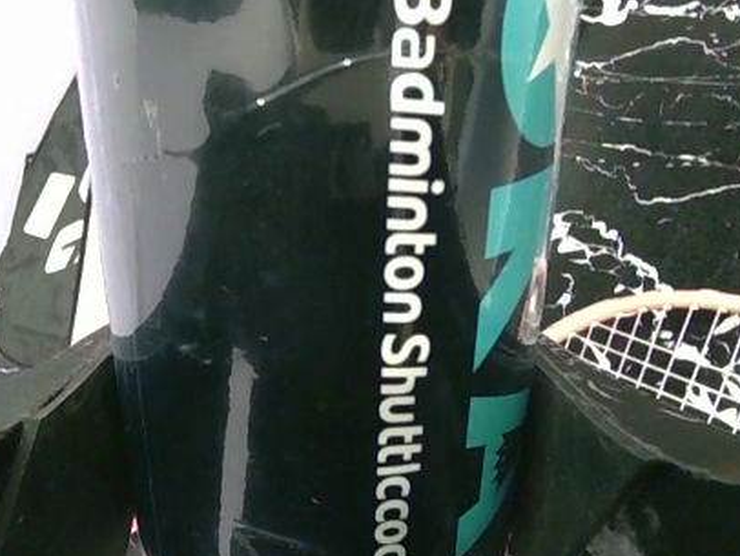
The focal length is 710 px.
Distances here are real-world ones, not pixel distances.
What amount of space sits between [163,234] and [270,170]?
17 millimetres

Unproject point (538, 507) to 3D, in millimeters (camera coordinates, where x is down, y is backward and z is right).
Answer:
(37, -120, 27)

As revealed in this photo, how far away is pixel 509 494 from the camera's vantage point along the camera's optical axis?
0.368 feet

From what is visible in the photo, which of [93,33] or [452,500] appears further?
[452,500]

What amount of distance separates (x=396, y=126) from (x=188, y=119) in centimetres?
2.3

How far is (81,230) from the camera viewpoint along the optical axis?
0.585 meters

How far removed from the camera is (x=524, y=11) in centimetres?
7.6

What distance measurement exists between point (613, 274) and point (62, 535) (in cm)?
28.7

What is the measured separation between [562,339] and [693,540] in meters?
0.247

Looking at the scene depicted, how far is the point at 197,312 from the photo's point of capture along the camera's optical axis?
8.6cm

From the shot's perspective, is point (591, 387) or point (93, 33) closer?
point (93, 33)

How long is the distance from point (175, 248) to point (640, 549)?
6.3 centimetres

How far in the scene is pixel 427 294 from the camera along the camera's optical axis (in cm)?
8.6

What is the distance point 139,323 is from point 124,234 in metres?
0.012

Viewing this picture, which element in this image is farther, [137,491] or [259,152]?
[137,491]

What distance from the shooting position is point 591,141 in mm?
361

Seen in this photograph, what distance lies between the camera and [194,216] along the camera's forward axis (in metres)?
0.081

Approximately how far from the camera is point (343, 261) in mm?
81

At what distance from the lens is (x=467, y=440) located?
0.325 ft

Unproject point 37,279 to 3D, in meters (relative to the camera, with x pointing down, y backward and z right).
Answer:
(0.002, -0.596, -0.286)

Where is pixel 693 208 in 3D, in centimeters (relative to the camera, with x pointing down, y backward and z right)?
(-3.1, -32.5, 14.5)
